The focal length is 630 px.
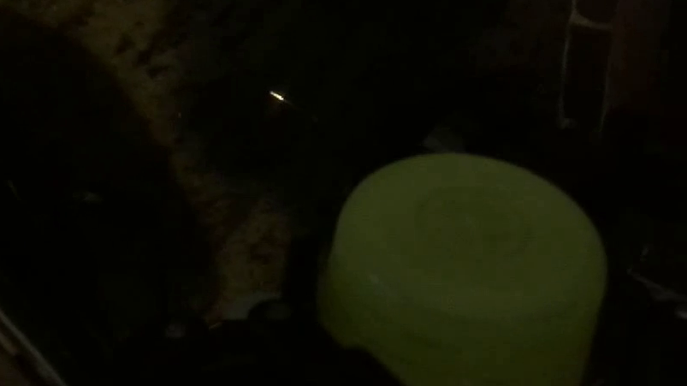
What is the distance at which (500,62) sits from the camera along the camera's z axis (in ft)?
1.949

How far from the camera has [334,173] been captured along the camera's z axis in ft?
1.718

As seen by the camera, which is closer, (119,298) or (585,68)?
(119,298)

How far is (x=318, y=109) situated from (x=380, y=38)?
0.076 meters

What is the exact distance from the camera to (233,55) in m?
0.429

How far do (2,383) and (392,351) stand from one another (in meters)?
0.173

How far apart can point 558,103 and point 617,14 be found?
11.1cm

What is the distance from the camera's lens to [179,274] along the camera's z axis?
47.0 cm

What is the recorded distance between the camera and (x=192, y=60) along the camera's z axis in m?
0.412

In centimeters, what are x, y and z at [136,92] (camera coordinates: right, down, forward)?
(-13.2, -6.4, 39.9)

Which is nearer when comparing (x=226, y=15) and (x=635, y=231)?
(x=226, y=15)

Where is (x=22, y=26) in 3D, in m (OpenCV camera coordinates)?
(-0.179, -0.092, 0.347)

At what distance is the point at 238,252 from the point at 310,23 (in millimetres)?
184

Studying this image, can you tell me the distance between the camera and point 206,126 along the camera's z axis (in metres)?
0.437

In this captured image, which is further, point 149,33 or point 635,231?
point 635,231

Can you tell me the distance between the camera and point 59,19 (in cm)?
35.6

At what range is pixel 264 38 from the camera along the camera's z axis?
0.438m
